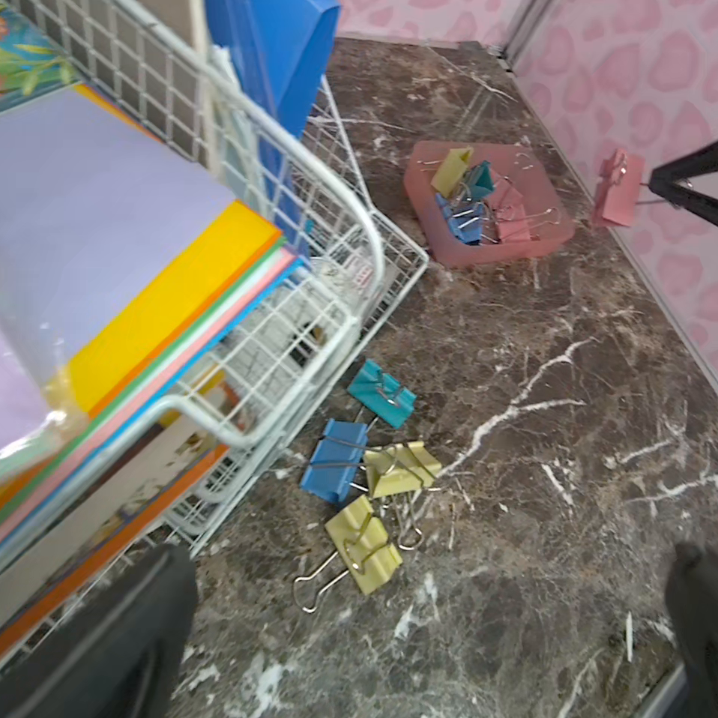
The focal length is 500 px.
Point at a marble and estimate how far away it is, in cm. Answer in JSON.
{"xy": [584, 438], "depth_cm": 48.4}
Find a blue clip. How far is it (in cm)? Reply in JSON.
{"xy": [395, 403], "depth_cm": 36.4}
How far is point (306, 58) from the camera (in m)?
0.294
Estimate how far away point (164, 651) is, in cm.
8.4
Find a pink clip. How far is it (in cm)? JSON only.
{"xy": [620, 184], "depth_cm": 35.6}
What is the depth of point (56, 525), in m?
0.150
